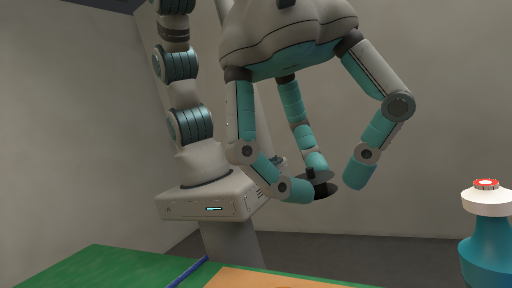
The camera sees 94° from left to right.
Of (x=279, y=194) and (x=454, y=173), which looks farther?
(x=454, y=173)

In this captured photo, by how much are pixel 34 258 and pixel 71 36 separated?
1707 mm

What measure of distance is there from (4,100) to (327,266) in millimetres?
2403

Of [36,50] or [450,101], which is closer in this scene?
[450,101]

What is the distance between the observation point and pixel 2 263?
1.485 m

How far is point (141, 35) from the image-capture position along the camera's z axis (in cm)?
246.4

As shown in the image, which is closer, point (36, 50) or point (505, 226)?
point (505, 226)

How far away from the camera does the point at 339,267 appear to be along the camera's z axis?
151.5 centimetres

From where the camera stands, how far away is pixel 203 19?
2027mm

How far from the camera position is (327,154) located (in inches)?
69.10

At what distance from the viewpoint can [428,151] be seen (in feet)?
4.696

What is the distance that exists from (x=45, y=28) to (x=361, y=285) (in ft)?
8.488

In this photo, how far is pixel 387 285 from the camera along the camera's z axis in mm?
1284

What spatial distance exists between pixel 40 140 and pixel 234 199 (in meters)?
1.917

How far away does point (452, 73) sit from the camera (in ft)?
4.233

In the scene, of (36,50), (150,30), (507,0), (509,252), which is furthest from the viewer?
(150,30)

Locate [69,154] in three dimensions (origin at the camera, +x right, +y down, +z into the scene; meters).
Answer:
(-1.440, 0.081, 1.859)

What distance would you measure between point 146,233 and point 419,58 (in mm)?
2508

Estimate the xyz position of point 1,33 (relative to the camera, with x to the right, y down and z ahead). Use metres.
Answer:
(-1.749, -0.759, 1.655)

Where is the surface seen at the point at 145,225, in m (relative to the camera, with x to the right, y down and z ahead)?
(-1.034, 0.763, 2.253)

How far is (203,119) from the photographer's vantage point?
2.319ft

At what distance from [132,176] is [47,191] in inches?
24.33

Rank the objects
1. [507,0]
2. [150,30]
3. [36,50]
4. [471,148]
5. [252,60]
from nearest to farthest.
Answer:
[252,60] → [507,0] → [471,148] → [36,50] → [150,30]
